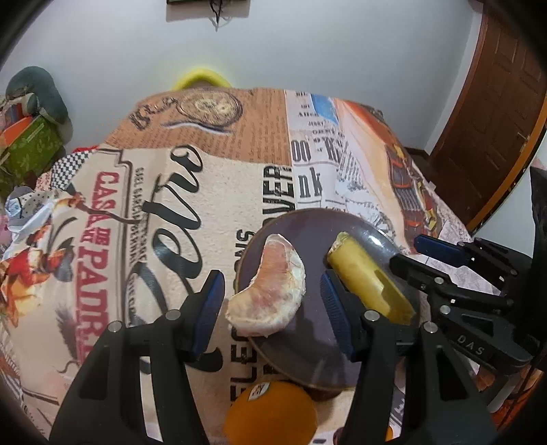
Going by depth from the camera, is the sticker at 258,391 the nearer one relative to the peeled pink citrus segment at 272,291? yes
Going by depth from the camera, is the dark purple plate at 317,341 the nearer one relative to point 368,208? yes
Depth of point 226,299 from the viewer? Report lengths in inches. 6.8 inches
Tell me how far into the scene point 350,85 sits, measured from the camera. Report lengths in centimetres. 108.4 centimetres
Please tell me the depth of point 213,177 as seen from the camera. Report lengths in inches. 10.3 inches
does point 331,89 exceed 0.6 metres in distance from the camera yes
